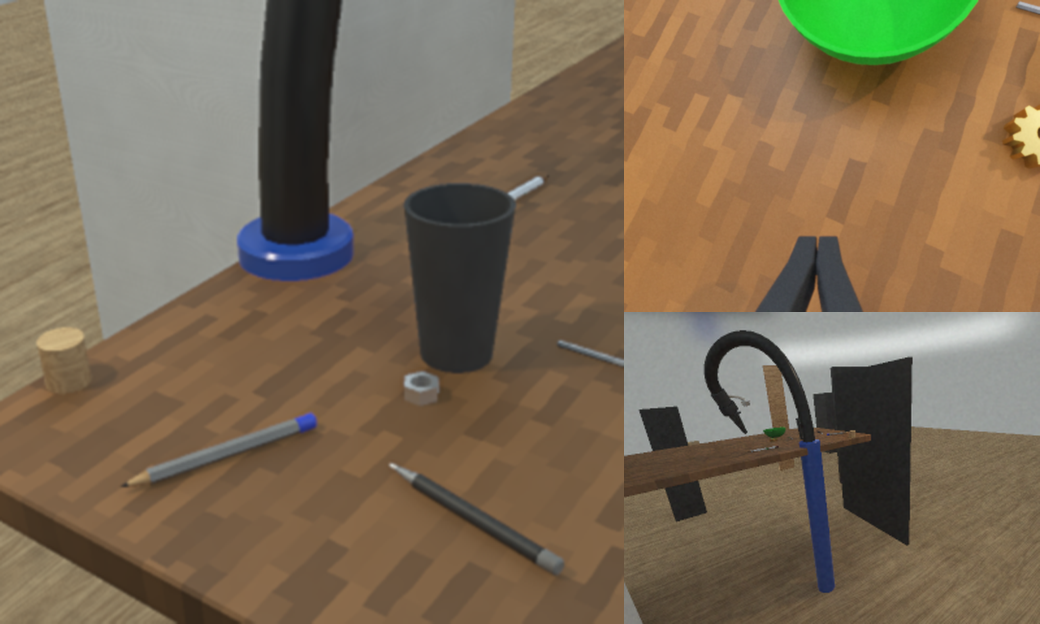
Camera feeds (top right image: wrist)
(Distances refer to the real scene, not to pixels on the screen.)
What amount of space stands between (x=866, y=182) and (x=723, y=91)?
0.128 m

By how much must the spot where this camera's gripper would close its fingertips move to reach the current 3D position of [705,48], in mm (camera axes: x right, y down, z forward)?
(-94, -130, 88)

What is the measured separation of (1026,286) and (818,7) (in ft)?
0.744

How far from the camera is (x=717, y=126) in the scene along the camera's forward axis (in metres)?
0.201

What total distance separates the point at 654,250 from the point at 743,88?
13.1cm

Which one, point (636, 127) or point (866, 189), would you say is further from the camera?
point (636, 127)

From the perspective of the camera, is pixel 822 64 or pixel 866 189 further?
pixel 822 64

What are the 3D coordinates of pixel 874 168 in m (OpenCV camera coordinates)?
(0.029, 0.008, 0.182)

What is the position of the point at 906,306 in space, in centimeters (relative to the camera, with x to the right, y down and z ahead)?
(4.5, 9.1, 16.4)

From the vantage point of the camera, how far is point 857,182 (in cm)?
18.2

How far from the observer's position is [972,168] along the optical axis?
17.5cm

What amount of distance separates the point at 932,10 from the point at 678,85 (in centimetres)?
19.7

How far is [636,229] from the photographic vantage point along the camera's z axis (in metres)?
0.193

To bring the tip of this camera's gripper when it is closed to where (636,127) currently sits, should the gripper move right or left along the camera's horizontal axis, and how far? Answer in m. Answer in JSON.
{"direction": "left", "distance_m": 0.145}

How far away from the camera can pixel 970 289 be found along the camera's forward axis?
16.2 cm

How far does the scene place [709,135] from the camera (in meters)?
0.200

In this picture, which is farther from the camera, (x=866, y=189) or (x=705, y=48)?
(x=705, y=48)

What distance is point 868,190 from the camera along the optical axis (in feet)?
0.590

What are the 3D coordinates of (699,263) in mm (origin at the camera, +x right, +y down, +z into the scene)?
(-89, 73, 184)

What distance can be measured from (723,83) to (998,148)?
200mm

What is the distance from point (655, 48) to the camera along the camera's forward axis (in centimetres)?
22.0

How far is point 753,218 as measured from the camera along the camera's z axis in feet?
0.607

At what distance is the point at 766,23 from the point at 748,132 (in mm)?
89

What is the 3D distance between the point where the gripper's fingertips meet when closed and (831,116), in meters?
0.098
